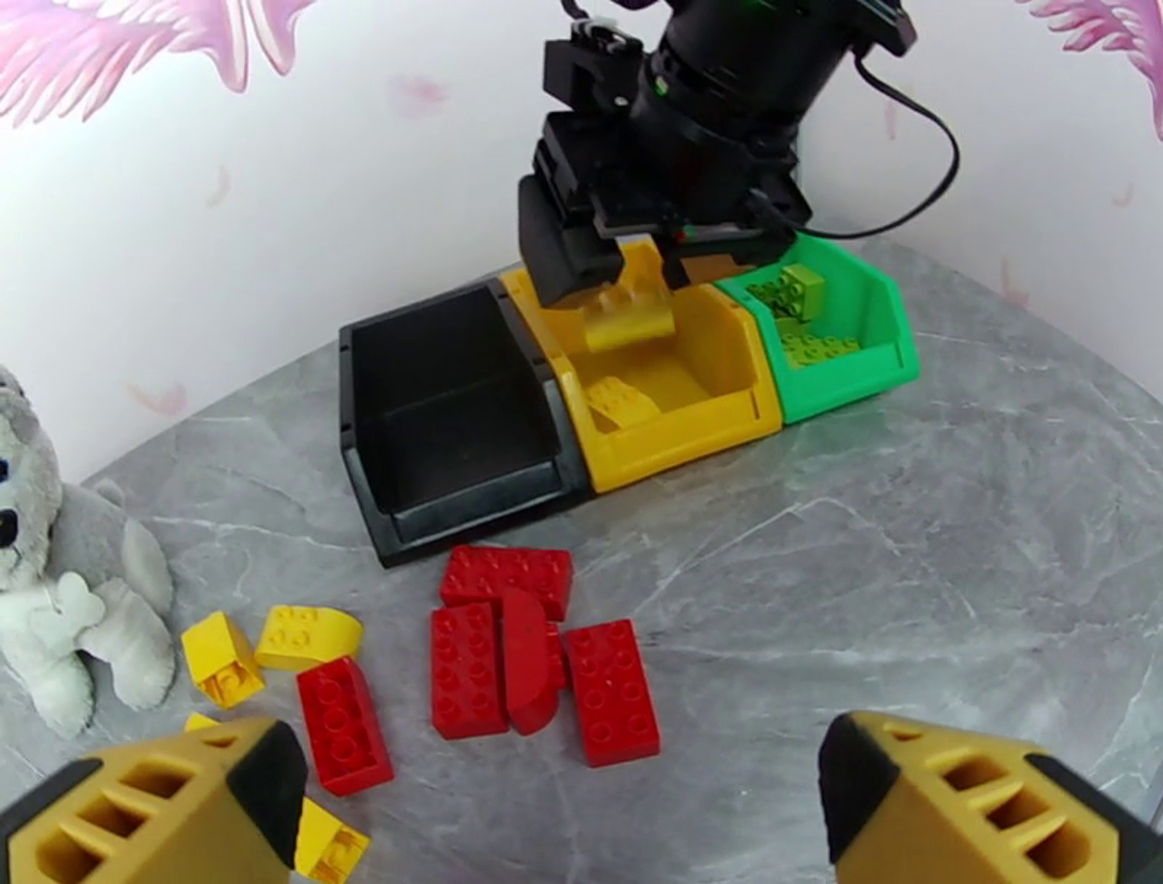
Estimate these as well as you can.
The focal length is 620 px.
Q1. Which half of the frame is the better place to drop a tool that must not touch the green bin @ (x=862, y=298), left or right?
A1. left

Q2. In photo terms, if a rope tied to the green bin @ (x=862, y=298) is pulled rightwards, does the green bin @ (x=862, y=298) move away from the centre or toward the centre?
A2. away from the centre

